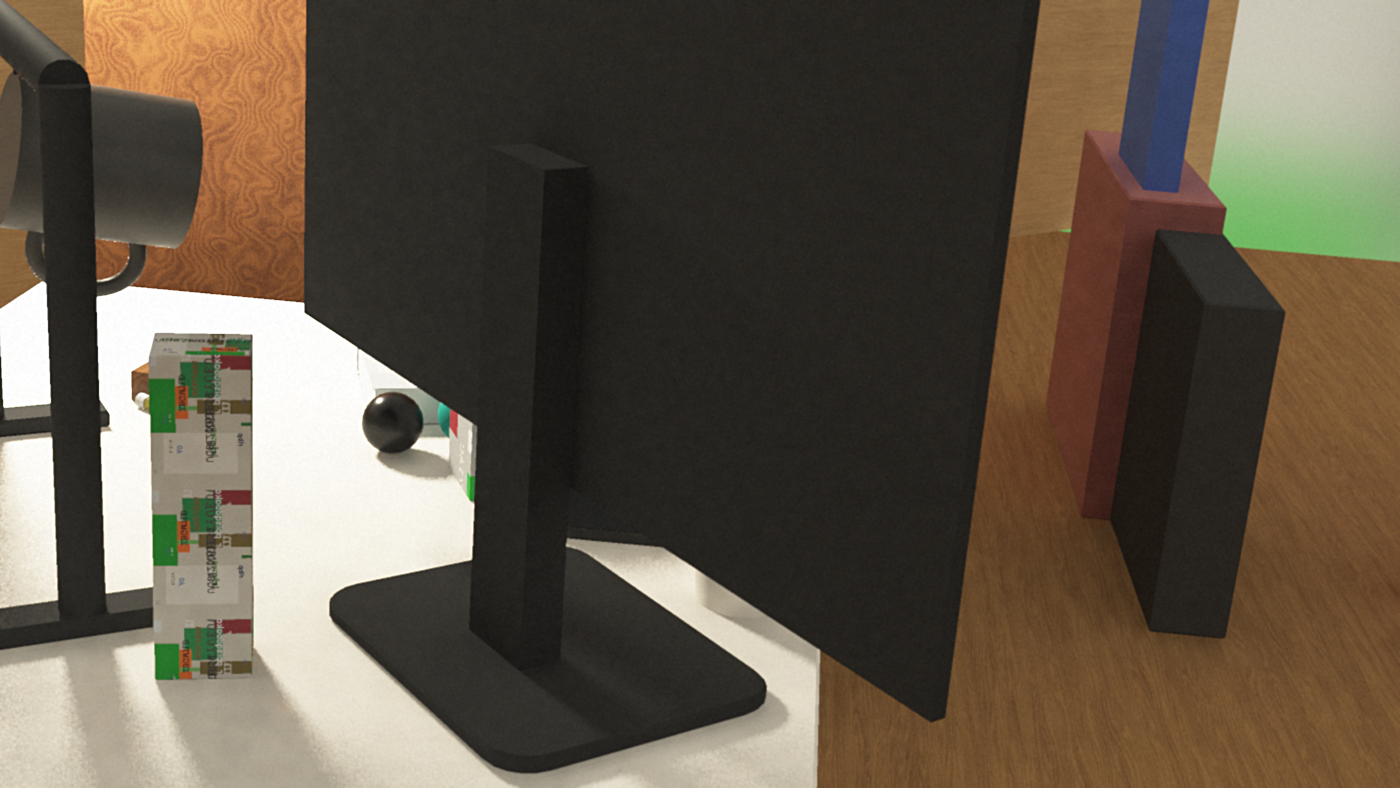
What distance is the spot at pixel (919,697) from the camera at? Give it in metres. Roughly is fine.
0.77
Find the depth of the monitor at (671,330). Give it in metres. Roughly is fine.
0.88
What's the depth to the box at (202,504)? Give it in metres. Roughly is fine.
0.95
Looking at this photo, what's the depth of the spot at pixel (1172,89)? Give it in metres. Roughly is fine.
3.33
